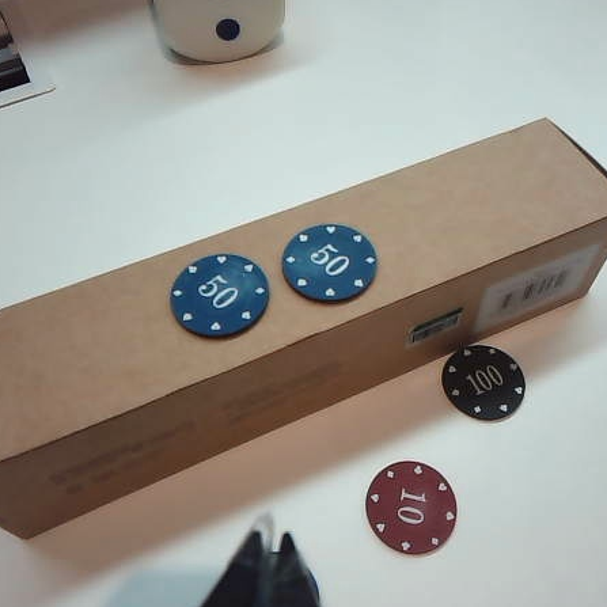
How far forward is the red chip, measured from the fingertips along where the gripper points in millimeters? Roughly is fine. Answer in JSON. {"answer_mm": 126}
Give the lateral move that would center the gripper on the red chip. Give it in millimeters. Roughly is fine. Answer in JSON. Use signs: + is right. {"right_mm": 44}
